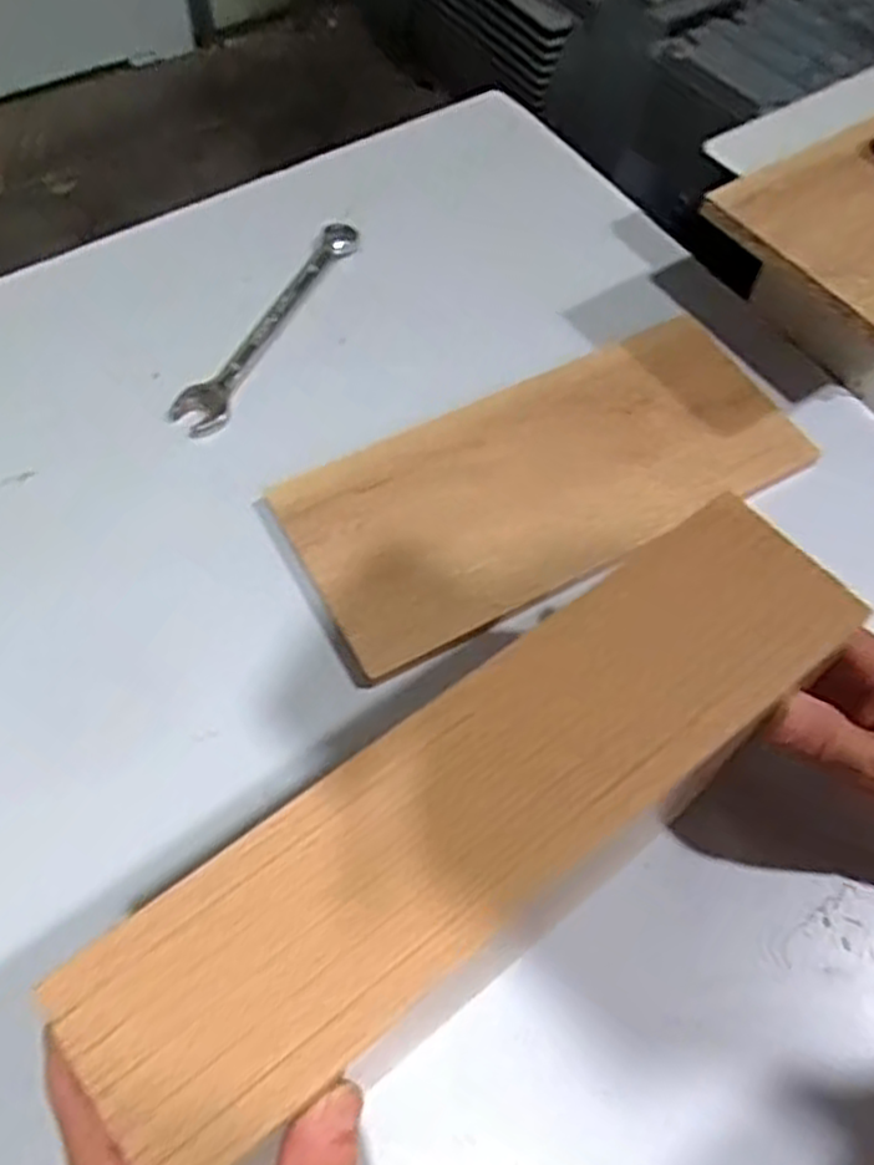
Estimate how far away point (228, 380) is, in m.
0.55
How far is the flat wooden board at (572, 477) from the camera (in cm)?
49.7
